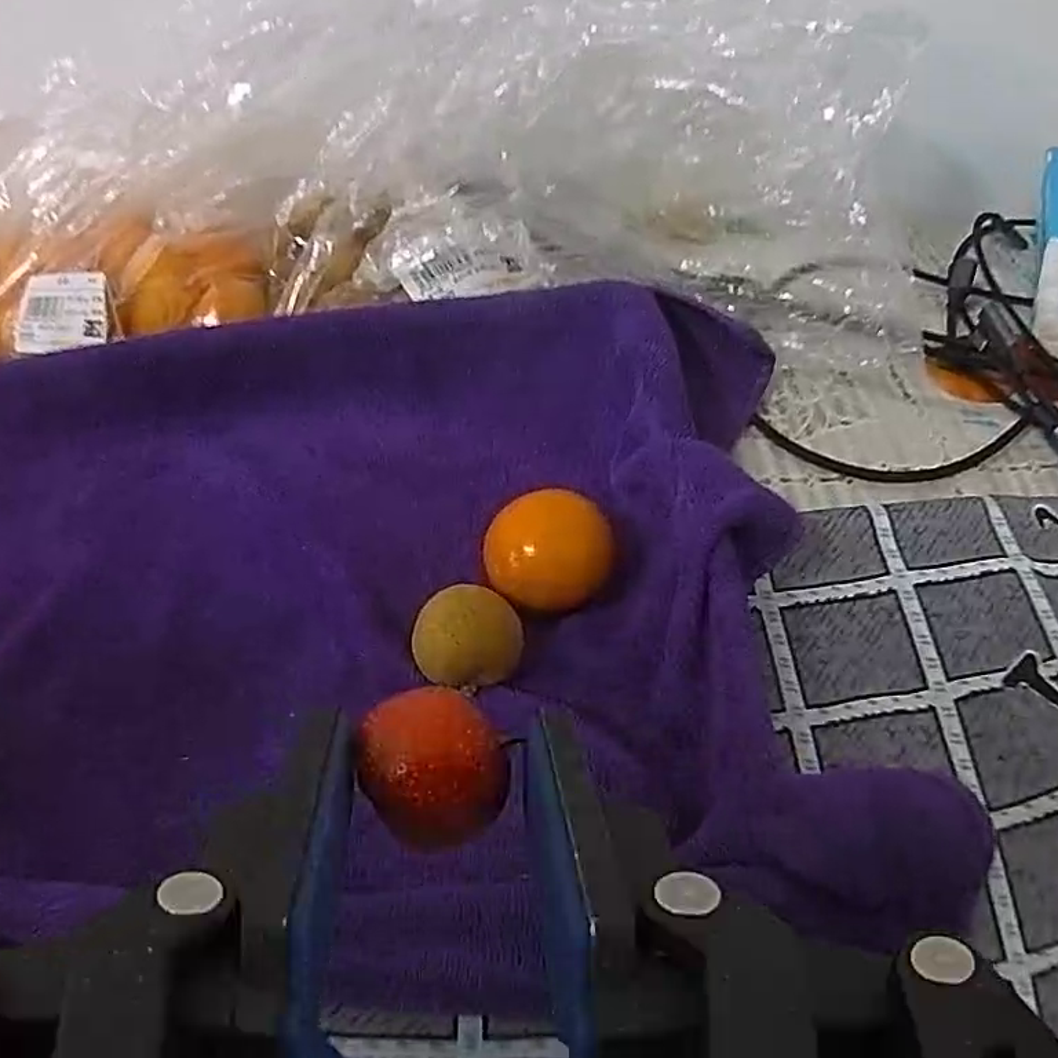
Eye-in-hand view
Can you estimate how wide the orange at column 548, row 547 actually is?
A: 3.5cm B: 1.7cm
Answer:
A
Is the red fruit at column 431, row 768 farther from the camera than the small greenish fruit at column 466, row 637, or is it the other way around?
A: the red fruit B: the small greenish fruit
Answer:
B
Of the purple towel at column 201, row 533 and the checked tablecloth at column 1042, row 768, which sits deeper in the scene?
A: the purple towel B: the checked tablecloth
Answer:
A
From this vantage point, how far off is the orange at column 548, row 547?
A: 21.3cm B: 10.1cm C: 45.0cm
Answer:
A
